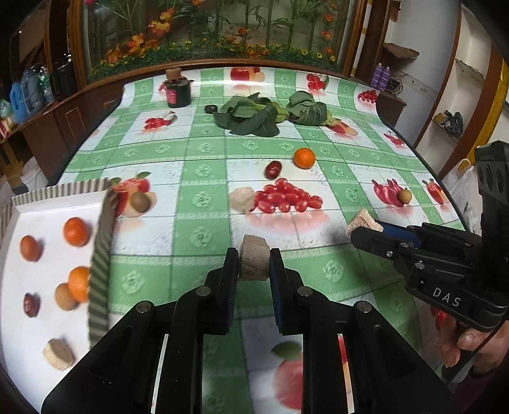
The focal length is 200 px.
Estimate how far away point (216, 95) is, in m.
0.42
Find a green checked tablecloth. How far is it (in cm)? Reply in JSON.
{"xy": [197, 178], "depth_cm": 23.5}
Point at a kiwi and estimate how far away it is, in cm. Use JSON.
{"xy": [140, 201], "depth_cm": 18.5}
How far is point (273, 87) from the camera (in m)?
0.45
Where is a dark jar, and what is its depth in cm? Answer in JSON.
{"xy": [178, 92], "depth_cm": 34.3}
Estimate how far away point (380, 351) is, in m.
0.04
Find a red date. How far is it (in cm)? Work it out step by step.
Location: (273, 169)
Edge pixels: (268, 179), (277, 160)
Apparent span = √((277 - 268)² + (179 - 160)²) = 21 px
Real span ≈ 2.7 cm
Depth = focal length × real span / apparent span = 200 × 2.7 / 21 = 25.7 cm
